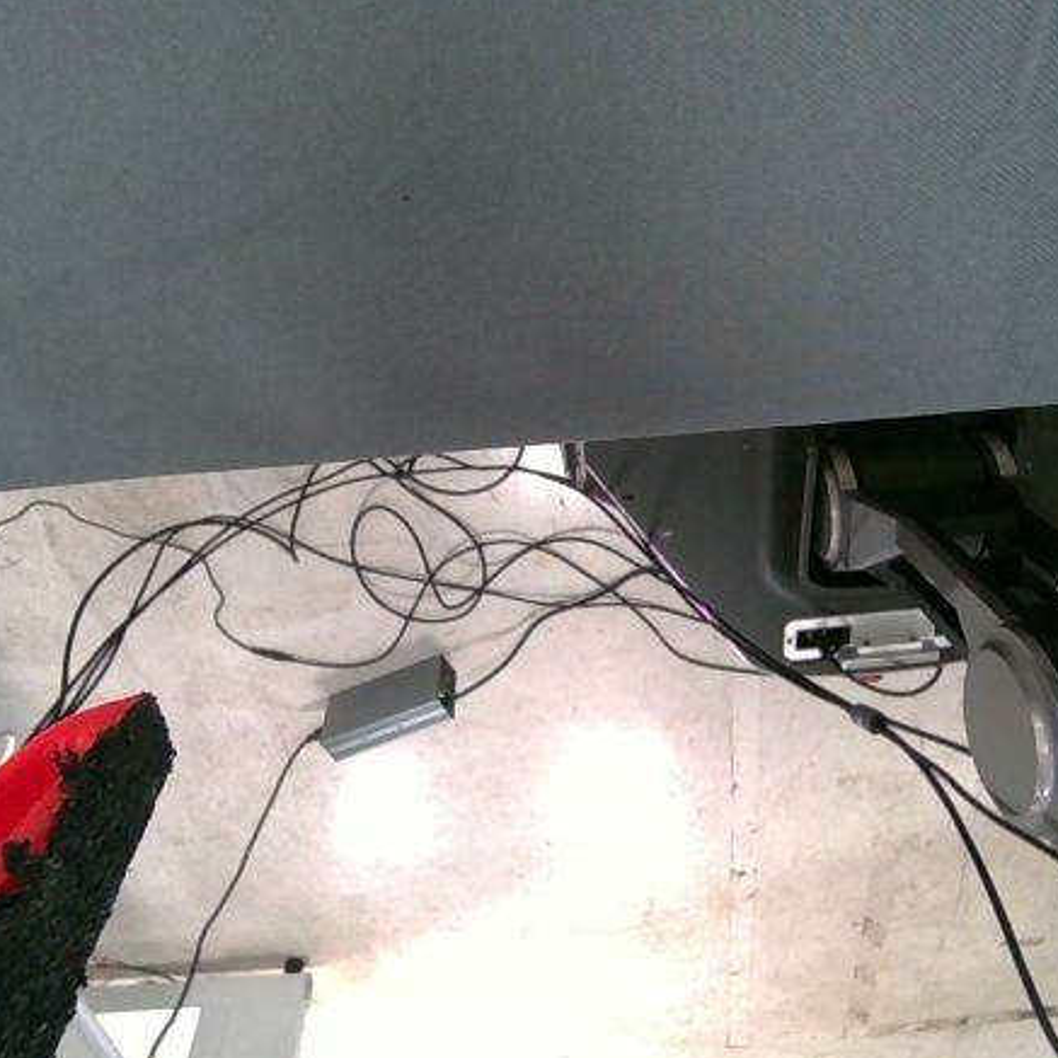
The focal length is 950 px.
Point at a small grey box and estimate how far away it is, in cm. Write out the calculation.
Position in the image: (388, 708)
Edges: (317, 734), (453, 682)
Span in the image = √((453 − 317)² + (734 − 682)²) = 146 px
Real span ≈ 24.0 cm
Depth = focal length × real span ÷ span in the image = 950 × 24.0 ÷ 146 = 156.2 cm
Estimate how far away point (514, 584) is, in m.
1.436
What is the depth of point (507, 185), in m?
0.197
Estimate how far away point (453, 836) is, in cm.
178.8
